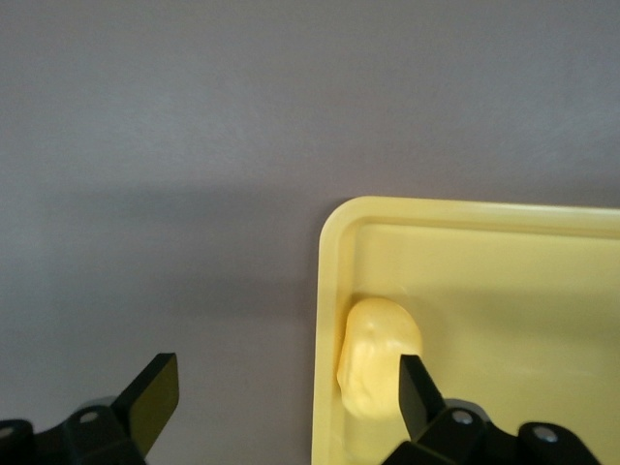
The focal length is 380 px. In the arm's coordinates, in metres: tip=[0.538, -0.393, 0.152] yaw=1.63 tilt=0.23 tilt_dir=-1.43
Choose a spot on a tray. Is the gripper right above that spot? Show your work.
Tray: at (509, 288)
Spot straight below the gripper: (341, 293)
Gap right in the picture ≈ 0.131 m
Gap up in the picture ≈ 0.004 m
Picture right, in the arm's axes = (cos(yaw), sin(yaw)) = (cos(1.63), sin(1.63)) = (-0.059, 0.998)
Picture up, in the arm's axes = (-sin(yaw), cos(yaw)) = (-0.998, -0.059)
Move = gap right · picture right + gap up · picture up = 0.131 · (-0.059, 0.998) + 0.004 · (-0.998, -0.059) = (-0.012, 0.131) m
Target = tip + move = (0.538, -0.393) + (-0.012, 0.131) = (0.526, -0.262) m
Length of the move = √((-0.012)² + 0.131²) = 0.132 m
Lined up (within 0.02 m)? 0.132 ≥ 0.02, so no
